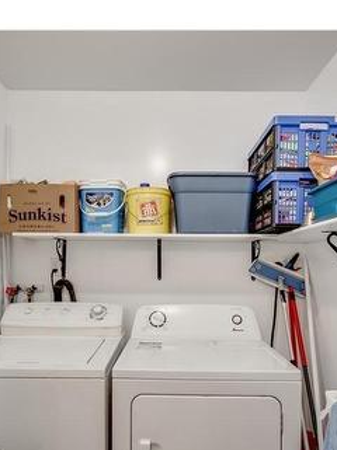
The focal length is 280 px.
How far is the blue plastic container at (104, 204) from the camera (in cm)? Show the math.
Edge pixels: (101, 181), (101, 233)
Real size ≈ 32.4 cm
Size in pixels = 233 - 181 = 52 px
Depth = focal length * real size / size in pixels = 280 * 32.4 / 52 = 174.5 cm
